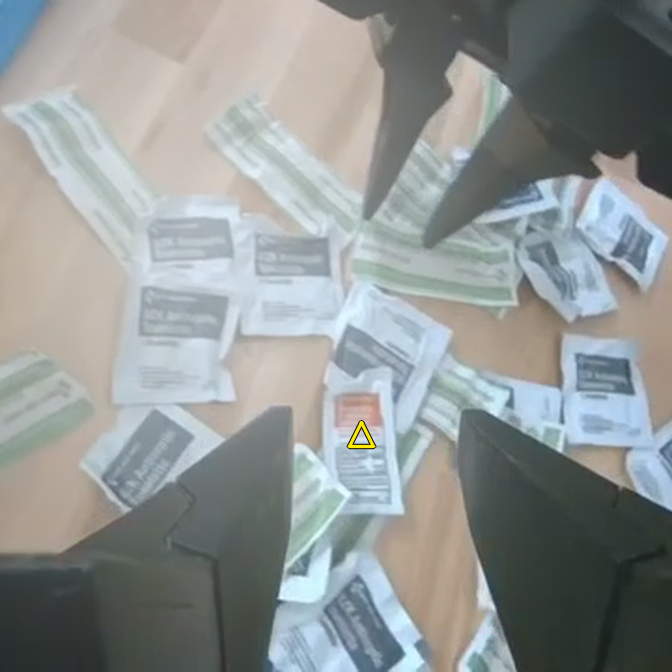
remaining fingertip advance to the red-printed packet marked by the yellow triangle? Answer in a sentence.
Along where the gripper points, the separation between its tips and the red-printed packet marked by the yellow triangle is 0.131 m.
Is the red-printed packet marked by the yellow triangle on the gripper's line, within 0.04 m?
No
